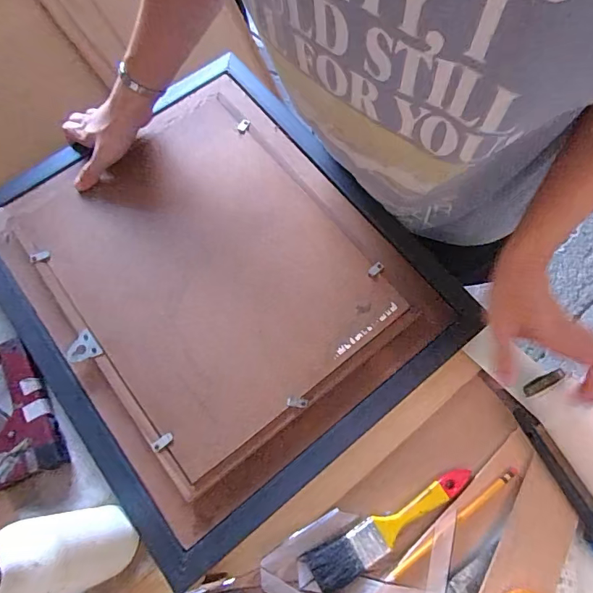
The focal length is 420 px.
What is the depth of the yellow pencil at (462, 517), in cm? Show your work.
Edges: (386, 578), (515, 469)
Physical span across the view ≈ 17.9 cm
Apparent span = √((515 − 386)² + (578 − 469)²) = 169 px
Depth = focal length × physical span / apparent span = 420 × 17.9 / 169 = 44.5 cm
